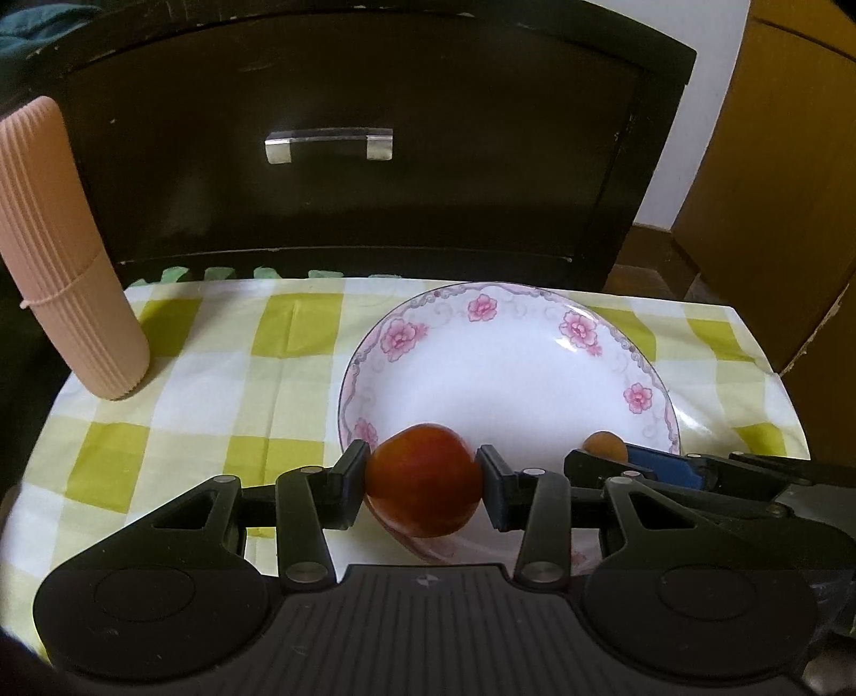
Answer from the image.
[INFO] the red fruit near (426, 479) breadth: 3.9 cm.
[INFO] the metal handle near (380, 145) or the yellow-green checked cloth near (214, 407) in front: The yellow-green checked cloth.
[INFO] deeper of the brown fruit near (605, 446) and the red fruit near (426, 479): The brown fruit.
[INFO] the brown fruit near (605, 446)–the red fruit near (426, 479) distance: 11.0 cm.
